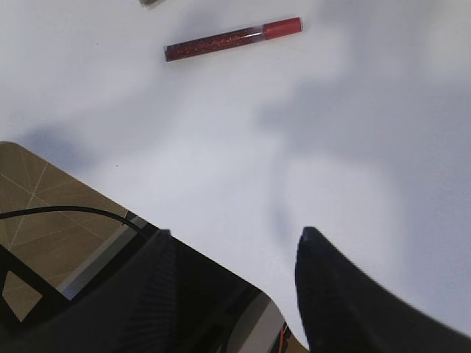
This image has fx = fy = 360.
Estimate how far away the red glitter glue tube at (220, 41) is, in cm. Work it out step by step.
True span ≈ 13.0 cm
Opposite edges: (165, 54), (300, 24)
Span in pixels = sqrt((300 - 165)^2 + (54 - 24)^2) = 138 px
Depth = focal length * true span / span in pixels = 360 * 13.0 / 138 = 33.9 cm
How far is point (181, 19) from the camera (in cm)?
35.6
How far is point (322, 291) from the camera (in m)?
0.09
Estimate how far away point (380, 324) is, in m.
0.07
